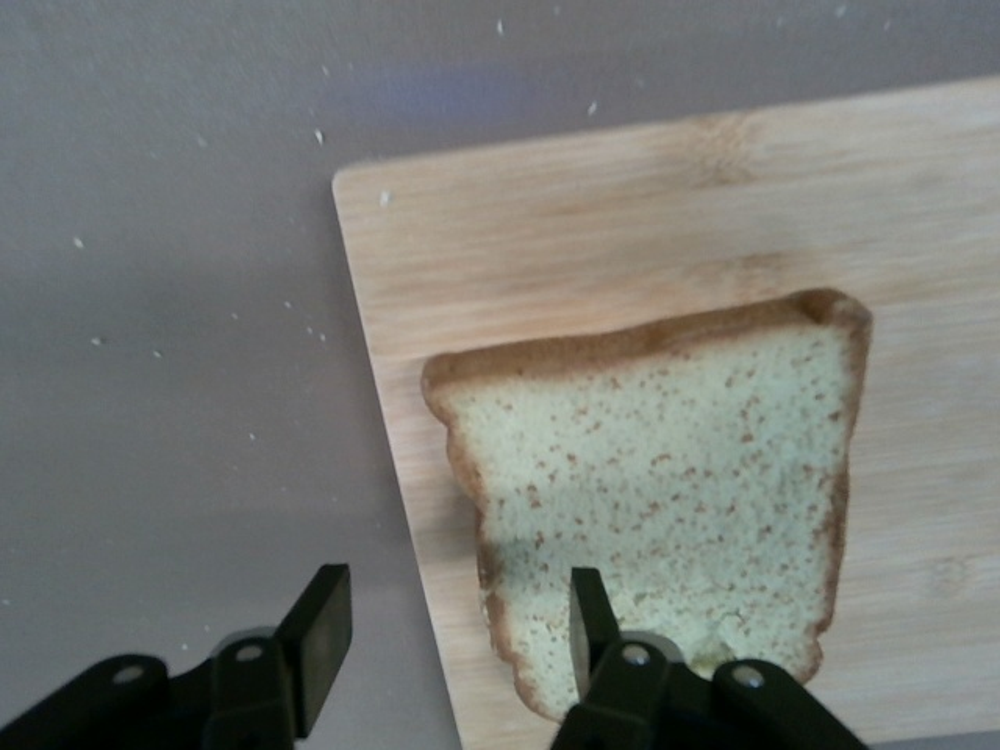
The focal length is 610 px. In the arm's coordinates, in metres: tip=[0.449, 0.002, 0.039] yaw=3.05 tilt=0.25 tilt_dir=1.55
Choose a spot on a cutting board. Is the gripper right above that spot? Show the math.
Cutting board: at (585, 233)
Going straight down, the gripper lands at: (466, 529)
Offset right in the image ≈ 0.035 m
Offset up in the image ≈ 0.093 m
Image right, in the arm's axes = (cos(yaw), sin(yaw)) = (cos(3.05), sin(3.05)) = (-0.996, 0.091)
Image up, in the arm's axes = (-sin(yaw), cos(yaw)) = (-0.091, -0.996)
Move = offset right * image right + offset up * image up = 0.035 * (-0.996, 0.091) + 0.093 * (-0.091, -0.996) = (-0.043, -0.089) m
Target = tip + move = (0.449, 0.002) + (-0.043, -0.089) = (0.406, -0.087) m
Length of the move = sqrt((-0.043)^2 + (-0.089)^2) = 0.099 m
Lined up (within 0.02 m)? 0.099 >= 0.02, so no
